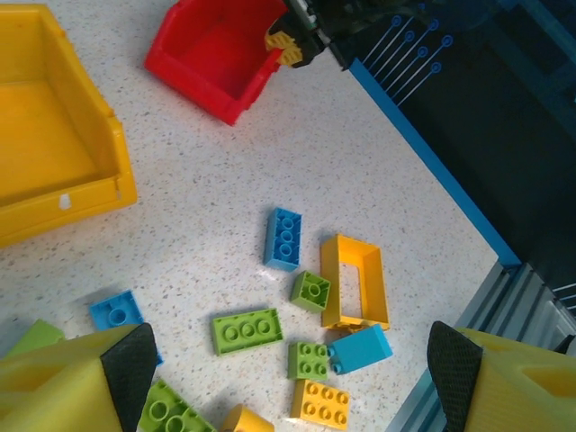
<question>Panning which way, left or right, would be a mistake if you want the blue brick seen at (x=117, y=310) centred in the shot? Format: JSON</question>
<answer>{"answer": "right"}</answer>
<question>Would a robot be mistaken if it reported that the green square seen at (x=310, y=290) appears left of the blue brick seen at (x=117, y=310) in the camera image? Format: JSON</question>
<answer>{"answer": "yes"}</answer>
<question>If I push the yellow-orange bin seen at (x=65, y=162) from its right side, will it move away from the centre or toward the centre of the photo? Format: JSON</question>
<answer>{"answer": "away from the centre"}</answer>
